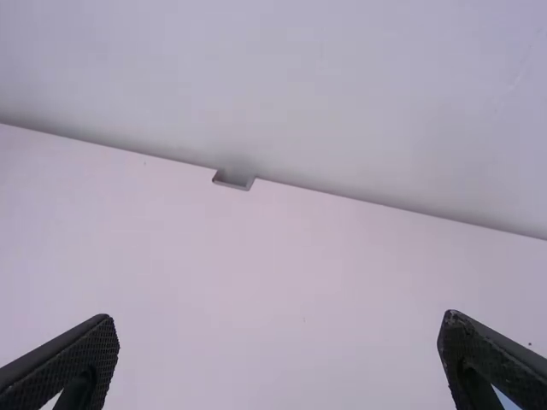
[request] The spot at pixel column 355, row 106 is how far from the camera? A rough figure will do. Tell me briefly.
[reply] Close to 42 cm.
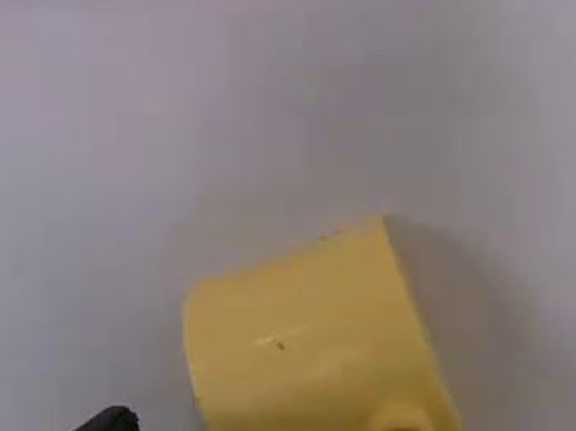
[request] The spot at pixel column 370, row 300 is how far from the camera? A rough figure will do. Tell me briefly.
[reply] Close to 8 cm.
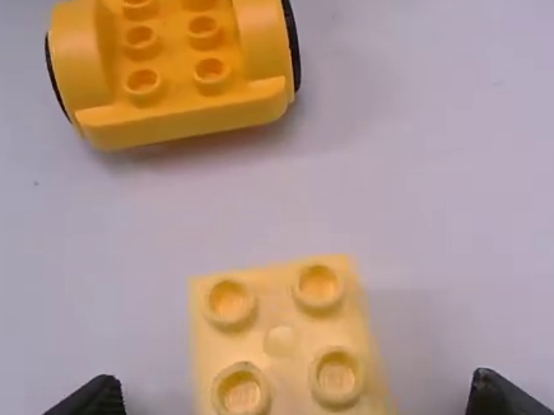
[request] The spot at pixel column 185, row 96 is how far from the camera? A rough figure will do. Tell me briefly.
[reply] Close to 12 cm.
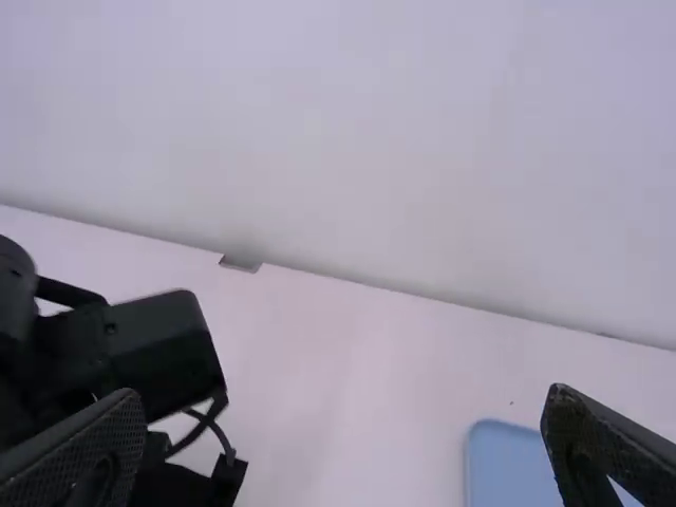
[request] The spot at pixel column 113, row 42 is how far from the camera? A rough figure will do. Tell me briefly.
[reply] Close to 55 cm.
